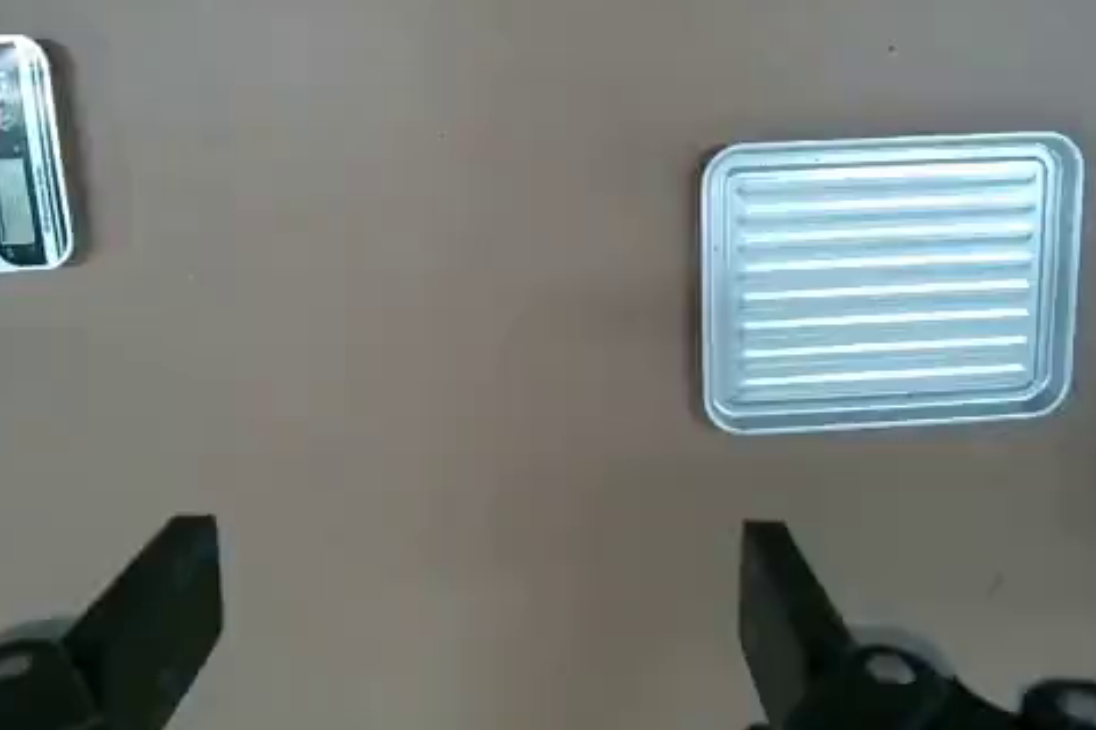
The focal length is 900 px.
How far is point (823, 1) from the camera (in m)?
0.58
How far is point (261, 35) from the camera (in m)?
0.57
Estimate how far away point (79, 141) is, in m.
0.58
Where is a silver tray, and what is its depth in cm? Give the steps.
Pixel: (889, 279)
Opposite edges: (702, 290), (1077, 275)
Size in pixels = √((1077 − 702)² + (290 − 275)²) = 375 px
True size ≈ 25.8 cm
Distance from the camera = focal length × true size / size in pixels = 900 × 25.8 / 375 = 61.9 cm
